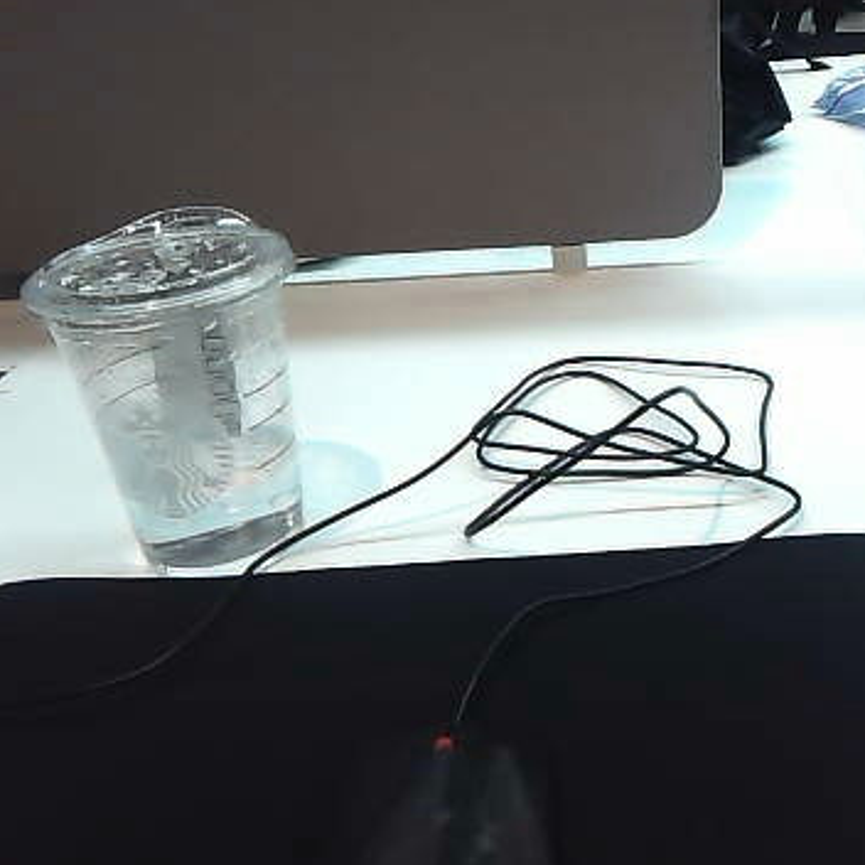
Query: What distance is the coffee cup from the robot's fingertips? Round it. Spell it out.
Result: Thirteen inches.
